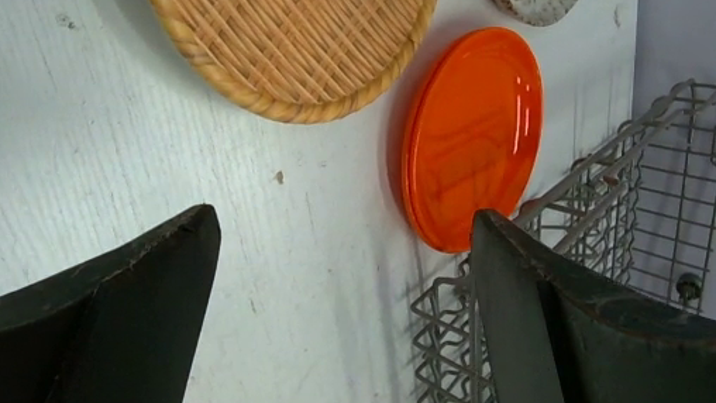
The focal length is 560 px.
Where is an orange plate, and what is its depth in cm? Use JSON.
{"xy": [474, 123], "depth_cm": 37.8}
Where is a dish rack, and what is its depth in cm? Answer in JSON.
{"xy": [633, 210], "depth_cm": 68.3}
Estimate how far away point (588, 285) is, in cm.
8.9
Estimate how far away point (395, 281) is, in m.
0.365
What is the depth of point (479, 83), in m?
0.365
